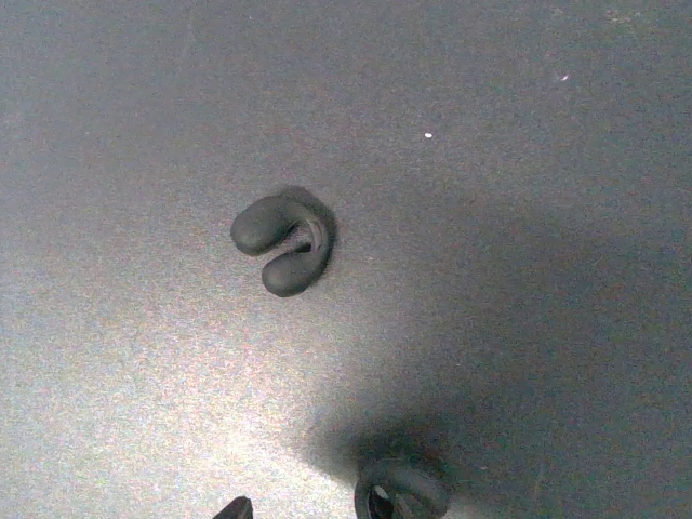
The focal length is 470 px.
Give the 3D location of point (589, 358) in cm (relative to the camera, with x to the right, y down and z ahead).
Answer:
(5.7, 2.3, 11.4)

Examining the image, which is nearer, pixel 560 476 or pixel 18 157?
pixel 560 476

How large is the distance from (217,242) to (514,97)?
3.48 inches

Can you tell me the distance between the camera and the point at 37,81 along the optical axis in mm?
153

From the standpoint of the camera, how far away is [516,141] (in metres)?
0.119

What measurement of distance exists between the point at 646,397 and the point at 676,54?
78mm

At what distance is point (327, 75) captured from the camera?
5.12 inches

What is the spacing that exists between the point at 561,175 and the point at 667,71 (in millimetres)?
32

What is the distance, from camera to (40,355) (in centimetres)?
15.0

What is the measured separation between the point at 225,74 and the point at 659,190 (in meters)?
0.117

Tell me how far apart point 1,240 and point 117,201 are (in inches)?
1.99

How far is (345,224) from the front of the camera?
5.02 inches

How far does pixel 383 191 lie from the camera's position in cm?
12.6

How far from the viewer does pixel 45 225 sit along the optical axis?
15.0 cm

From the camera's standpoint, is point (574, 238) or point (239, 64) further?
point (239, 64)

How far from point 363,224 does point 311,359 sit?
40 mm

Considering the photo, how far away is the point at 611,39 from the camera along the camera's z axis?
115 mm

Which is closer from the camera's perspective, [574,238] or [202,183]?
[574,238]

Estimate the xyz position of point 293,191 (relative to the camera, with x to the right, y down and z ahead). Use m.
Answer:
(-0.015, -0.019, 0.131)

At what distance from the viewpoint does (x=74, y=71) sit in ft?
0.491

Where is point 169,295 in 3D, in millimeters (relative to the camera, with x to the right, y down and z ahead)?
(-54, 11, 139)
